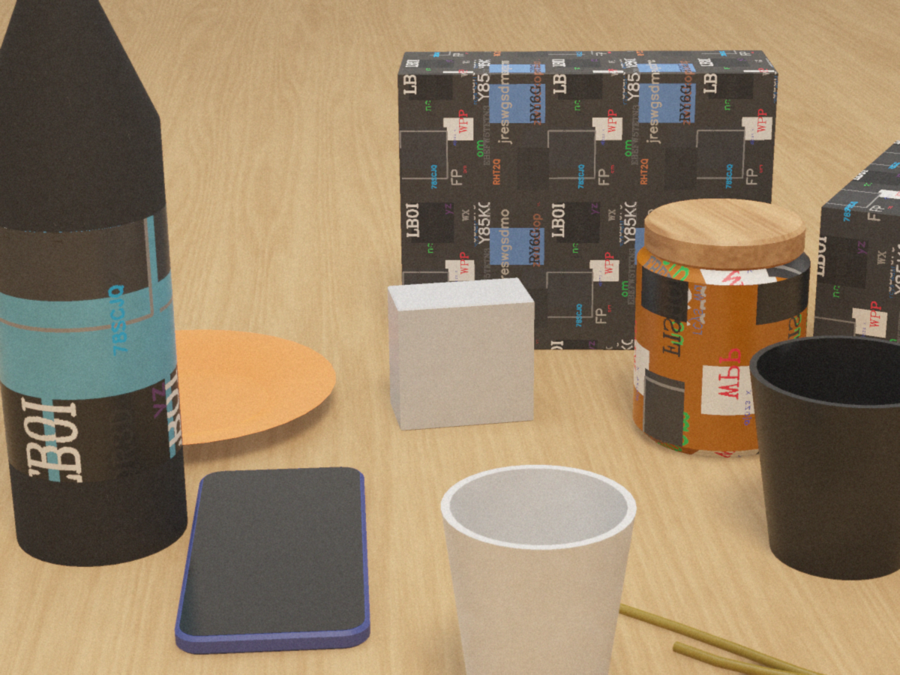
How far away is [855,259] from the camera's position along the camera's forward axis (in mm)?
890

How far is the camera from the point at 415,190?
0.969m

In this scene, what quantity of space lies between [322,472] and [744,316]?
0.693 feet

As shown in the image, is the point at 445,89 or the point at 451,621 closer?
the point at 451,621

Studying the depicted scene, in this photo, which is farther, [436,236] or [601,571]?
[436,236]

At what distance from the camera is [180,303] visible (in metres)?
1.084

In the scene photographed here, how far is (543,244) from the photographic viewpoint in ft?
3.207

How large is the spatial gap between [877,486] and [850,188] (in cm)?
25.1

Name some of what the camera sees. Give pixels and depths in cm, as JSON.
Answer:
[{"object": "cup", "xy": [830, 454], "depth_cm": 70.8}, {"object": "jar", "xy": [712, 318], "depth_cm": 82.6}]

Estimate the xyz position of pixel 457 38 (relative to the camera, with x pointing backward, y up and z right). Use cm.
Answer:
(-192.1, 32.8, 0.9)

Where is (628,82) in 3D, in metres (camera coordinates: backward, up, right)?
(-0.944, 0.138, 0.096)

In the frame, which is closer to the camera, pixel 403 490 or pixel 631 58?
pixel 403 490

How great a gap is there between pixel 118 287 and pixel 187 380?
9.27 inches

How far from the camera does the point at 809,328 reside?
1.028 meters

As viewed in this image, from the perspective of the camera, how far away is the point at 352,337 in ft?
3.353

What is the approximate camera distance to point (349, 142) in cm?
147.6

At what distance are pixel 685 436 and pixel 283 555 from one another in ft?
0.715

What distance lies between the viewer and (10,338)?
72.9cm
